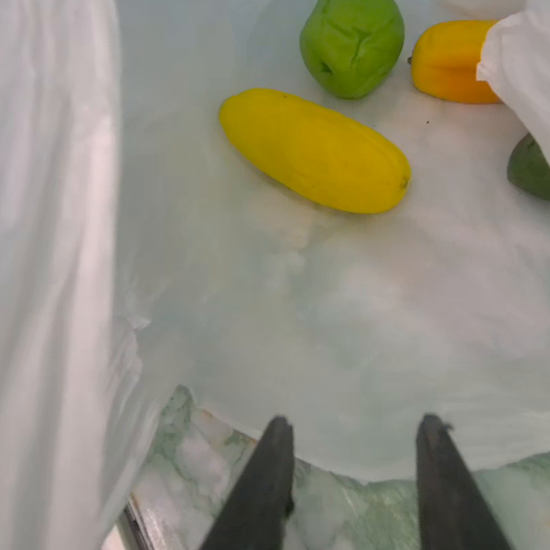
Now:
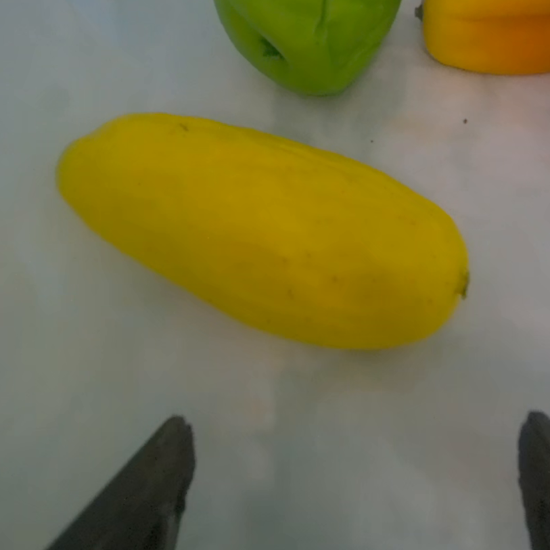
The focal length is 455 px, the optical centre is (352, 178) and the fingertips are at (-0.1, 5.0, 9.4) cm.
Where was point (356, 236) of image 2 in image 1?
[358, 150]
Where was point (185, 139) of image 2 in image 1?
[284, 101]
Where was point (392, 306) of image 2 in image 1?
[372, 181]
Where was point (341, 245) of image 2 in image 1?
[352, 150]
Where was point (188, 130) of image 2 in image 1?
[286, 97]
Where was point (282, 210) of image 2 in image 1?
[326, 135]
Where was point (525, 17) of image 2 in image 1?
[463, 69]
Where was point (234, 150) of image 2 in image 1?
[307, 108]
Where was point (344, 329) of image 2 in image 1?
[349, 191]
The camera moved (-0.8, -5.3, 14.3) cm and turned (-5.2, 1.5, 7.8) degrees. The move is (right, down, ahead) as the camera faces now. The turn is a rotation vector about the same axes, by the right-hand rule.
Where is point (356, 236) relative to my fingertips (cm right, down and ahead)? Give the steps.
Match in image 1: (358, 150)
Lens distortion: small
With the camera's turn undone = (358, 150) rotated by (5.2, -1.5, -7.8) degrees = (339, 109)
Shift in y = 109 − 236 = -127 px
Pixels from centre = 109 − 178 = -69 px
Depth = (focal length × move down − pixels from centre × move ahead) ÷ shift = (455 × (-5.3) − (-69) × 14.3) ÷ (-127) = (-2411.5 − (-986.7)) ÷ (-127) = -1424.8 ÷ (-127) = 11.2 cm
Right of the camera = (x − centre x) × depth ÷ focal length = (356 − 352) × 11.2 ÷ 455 = 0.1 cm
Down from the camera = (y − centre y) × depth ÷ focal length = (236 − 178) × 11.2 ÷ 455 = 1.4 cm
Offset = (right, down, depth) − fingertips = (0.1, 1.4, 11.2) − (-0.1, 5.0, 9.4) = (0.2, -3.6, 1.8) cm
Between the fingers? no
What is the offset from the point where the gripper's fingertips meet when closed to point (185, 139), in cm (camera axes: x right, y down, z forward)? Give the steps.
Match in image 1: (284, 101)
Lens distortion: small
With the camera's turn undone = (284, 101) rotated by (5.2, -1.5, -7.8) degrees = (257, 69)
Shift in x = 257 − 185 = 72 px
Pixels from centre = 257 − 352 = -95 px
Depth = (focal length × move right − pixels from centre × move ahead) ÷ shift = (455 × (-0.8) − (-95) × 14.3) ÷ 72 = (-364 − (-1358.5)) ÷ 72 = 994.5 ÷ 72 = 13.8 cm
Right of the camera = (x − centre x) × depth ÷ focal length = (185 − 352) × 13.8 ÷ 455 = -5.1 cm
Down from the camera = (y − centre y) × depth ÷ focal length = (139 − 178) × 13.8 ÷ 455 = -1.2 cm
Offset = (right, down, depth) − fingertips = (-5.1, -1.2, 13.8) − (-0.1, 5.0, 9.4) = (-5.0, -6.2, 4.4) cm
Between the fingers? no
